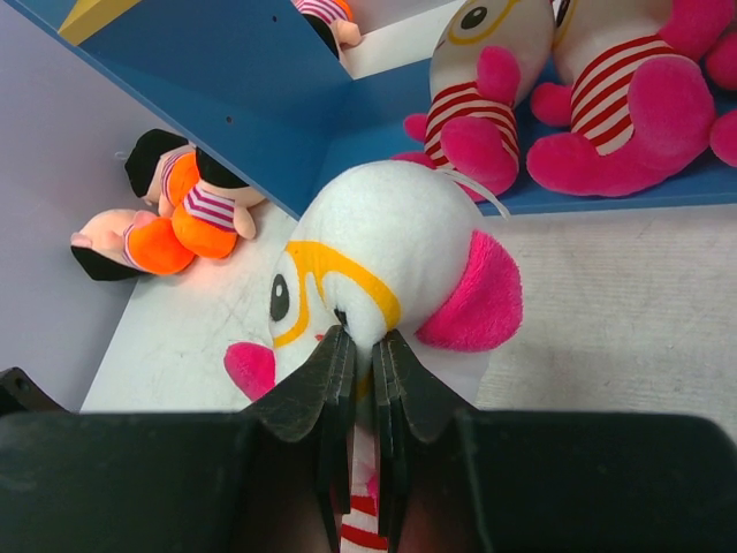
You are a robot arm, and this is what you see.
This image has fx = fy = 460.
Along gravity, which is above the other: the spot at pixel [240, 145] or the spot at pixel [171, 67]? the spot at pixel [171, 67]
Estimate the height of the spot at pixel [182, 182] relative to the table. 5.7 cm
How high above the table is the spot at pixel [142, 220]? 8.4 cm
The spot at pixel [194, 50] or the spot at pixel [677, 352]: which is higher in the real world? the spot at pixel [194, 50]
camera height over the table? 31.5 cm
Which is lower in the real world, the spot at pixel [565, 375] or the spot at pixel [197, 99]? the spot at pixel [565, 375]
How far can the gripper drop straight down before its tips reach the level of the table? 20.0 cm
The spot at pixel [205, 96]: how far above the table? 16.6 cm
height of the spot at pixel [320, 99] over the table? 4.7 cm
